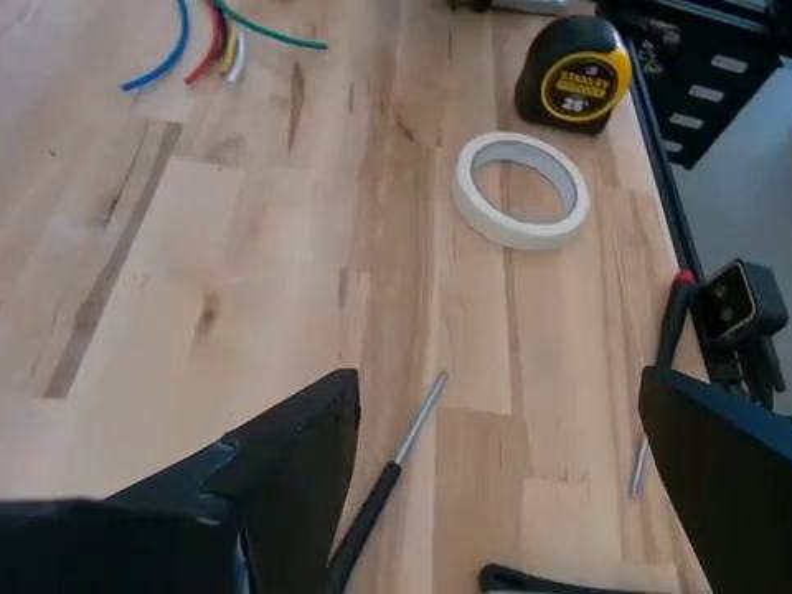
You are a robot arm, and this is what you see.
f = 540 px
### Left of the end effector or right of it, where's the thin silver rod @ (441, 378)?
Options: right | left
left

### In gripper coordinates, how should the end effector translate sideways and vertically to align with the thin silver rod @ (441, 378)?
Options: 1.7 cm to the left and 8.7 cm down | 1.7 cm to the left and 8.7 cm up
1.7 cm to the left and 8.7 cm down

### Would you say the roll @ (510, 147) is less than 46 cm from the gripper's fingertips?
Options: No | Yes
Yes

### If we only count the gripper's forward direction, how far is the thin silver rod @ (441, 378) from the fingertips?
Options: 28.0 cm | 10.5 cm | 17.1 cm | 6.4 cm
17.1 cm

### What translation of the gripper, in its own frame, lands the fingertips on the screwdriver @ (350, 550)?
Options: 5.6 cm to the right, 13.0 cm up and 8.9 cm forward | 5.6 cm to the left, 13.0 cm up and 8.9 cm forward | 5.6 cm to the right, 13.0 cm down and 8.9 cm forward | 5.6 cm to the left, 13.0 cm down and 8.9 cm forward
5.6 cm to the left, 13.0 cm down and 8.9 cm forward

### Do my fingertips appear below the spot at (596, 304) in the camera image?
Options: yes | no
yes

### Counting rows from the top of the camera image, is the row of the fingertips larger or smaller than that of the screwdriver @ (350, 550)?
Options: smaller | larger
smaller

